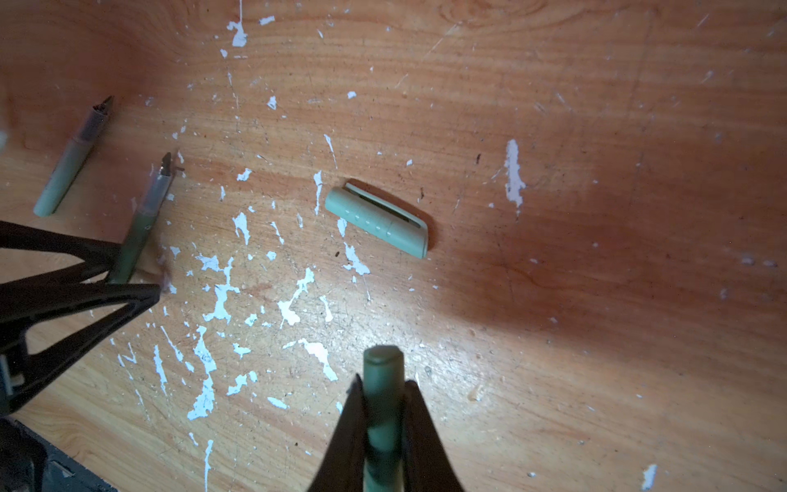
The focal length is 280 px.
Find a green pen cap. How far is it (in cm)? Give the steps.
Pixel: (389, 222)
Edge pixels: (330, 191), (427, 243)
Apparent span = sqrt((427 - 330)^2 + (243 - 191)^2) = 110 px
Real span ≈ 5.6 cm
Distance from the camera = focal length * real span / apparent span = 280 * 5.6 / 110 = 14.3 cm
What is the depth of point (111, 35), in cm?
19.6
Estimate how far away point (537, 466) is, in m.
0.135
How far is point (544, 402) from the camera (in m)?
0.132
